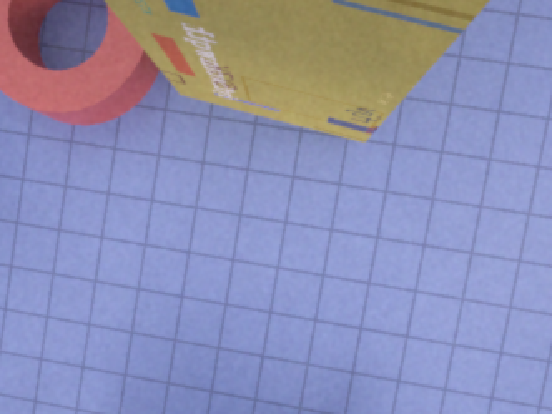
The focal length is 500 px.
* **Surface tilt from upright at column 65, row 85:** 90 deg
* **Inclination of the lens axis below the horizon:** 87 deg
